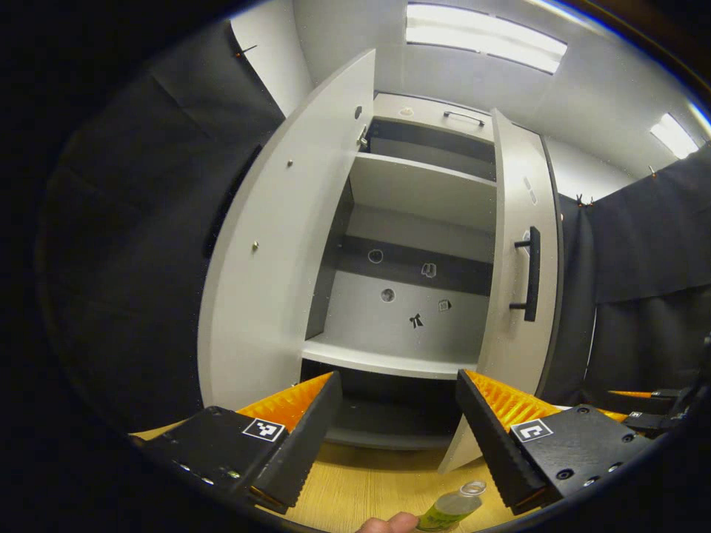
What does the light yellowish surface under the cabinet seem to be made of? It seems to be made of wood or a wood-look laminate.
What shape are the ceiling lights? Long rectangles
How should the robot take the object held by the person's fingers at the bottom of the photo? Grip it gently, without pinching the fingers.
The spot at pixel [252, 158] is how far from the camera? 90.4 cm
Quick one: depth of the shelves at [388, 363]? 39.9 cm
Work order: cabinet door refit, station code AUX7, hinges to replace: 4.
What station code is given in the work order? The station code in the work order is AUX7.
